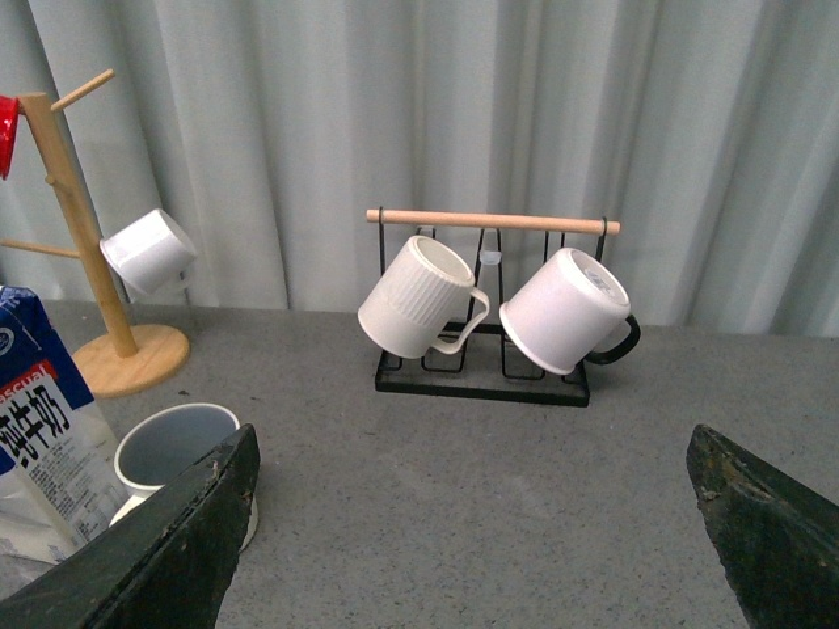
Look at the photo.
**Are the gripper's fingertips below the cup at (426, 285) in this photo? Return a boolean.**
true

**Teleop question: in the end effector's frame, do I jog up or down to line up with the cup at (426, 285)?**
down

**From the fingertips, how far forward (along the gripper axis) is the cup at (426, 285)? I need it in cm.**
34.8 centimetres

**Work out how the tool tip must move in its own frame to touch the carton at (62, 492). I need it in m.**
left: 0.240 metres, then down: 0.193 metres, then forward: 0.157 metres

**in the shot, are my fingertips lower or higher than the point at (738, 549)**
higher

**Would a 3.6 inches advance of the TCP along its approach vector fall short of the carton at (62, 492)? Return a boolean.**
true

